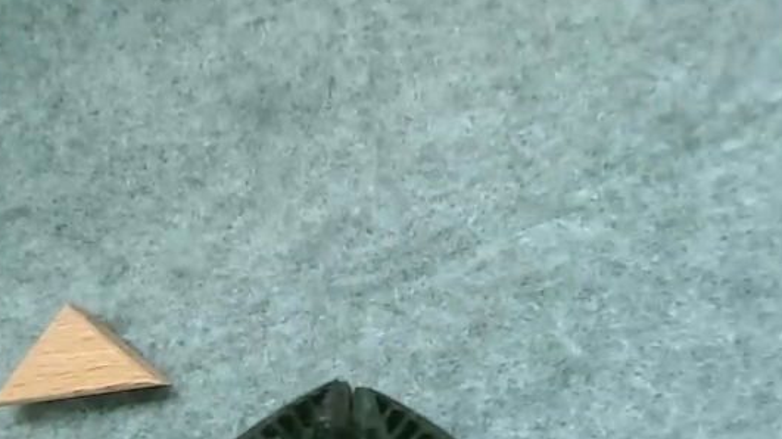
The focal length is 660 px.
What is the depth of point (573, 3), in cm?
18.5
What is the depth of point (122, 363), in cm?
17.3
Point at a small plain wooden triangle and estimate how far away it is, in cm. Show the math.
Location: (78, 357)
Edge pixels: (68, 305), (79, 396)
Apparent span = √((79 − 68)² + (396 − 305)²) = 92 px
Real span ≈ 2.4 cm
Distance = focal length × real span / apparent span = 660 × 2.4 / 92 = 17.2 cm
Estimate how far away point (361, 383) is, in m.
0.174
